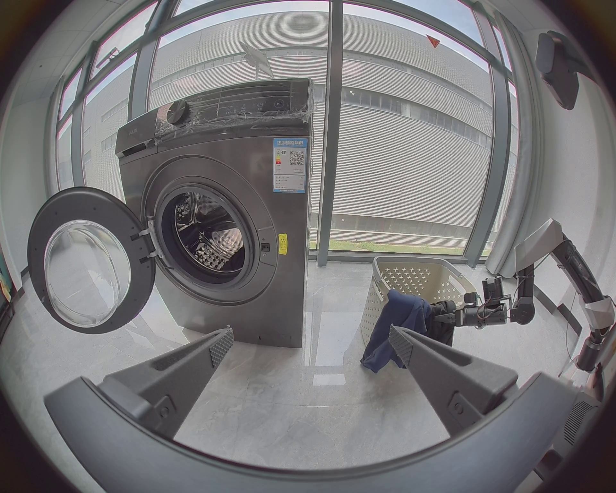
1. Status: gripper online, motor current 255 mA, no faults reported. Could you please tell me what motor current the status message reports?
The reported motor current is 255 mA.
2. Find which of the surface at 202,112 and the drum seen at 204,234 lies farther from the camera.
The drum seen at 204,234
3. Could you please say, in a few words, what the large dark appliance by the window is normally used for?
Washing clothes
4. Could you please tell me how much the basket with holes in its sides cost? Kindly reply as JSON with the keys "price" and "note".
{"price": null, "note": "The price can't be determined from the photo."}
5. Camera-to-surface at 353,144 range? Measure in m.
0.945m
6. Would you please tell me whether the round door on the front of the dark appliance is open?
Yes, the round door is open.
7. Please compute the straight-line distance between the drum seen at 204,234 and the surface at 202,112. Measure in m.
0.571m
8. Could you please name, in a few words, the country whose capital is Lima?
Peru
